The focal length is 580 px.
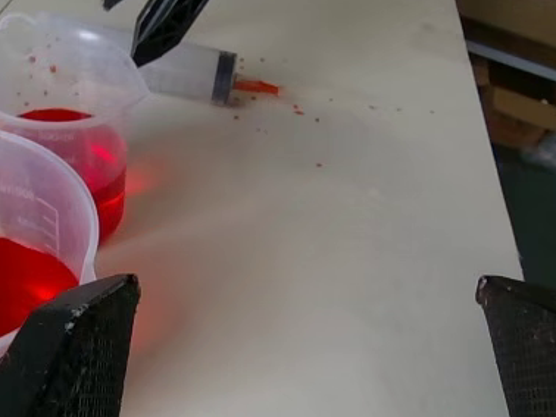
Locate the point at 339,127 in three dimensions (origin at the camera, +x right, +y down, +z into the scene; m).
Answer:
(0.044, -0.059, 0.430)

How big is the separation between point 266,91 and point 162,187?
134 millimetres

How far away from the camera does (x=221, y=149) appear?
38.1cm

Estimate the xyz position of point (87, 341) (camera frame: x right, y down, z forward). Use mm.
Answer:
(-25, 18, 75)

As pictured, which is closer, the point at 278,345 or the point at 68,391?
the point at 68,391

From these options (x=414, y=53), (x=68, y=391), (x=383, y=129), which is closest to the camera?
(x=68, y=391)

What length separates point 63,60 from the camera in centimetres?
29.5

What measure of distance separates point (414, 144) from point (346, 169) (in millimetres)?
71

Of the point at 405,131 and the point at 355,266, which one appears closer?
the point at 355,266

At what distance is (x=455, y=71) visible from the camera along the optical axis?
534mm

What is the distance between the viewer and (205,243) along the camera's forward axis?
323 mm

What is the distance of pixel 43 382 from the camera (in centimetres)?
6.3

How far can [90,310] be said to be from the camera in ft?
0.258

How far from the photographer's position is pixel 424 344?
1.014ft

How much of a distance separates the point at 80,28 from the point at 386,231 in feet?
0.686

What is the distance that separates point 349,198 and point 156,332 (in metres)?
0.160

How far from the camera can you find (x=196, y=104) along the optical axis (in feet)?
1.336

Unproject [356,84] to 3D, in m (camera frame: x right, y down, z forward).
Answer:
(0.063, -0.099, 0.475)

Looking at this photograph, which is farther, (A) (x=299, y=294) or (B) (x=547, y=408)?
(A) (x=299, y=294)

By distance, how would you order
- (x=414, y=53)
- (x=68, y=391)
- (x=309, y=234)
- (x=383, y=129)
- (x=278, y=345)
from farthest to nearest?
(x=414, y=53), (x=383, y=129), (x=309, y=234), (x=278, y=345), (x=68, y=391)

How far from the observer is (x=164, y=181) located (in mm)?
348

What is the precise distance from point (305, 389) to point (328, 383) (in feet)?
0.043

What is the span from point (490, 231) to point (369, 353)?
143 millimetres
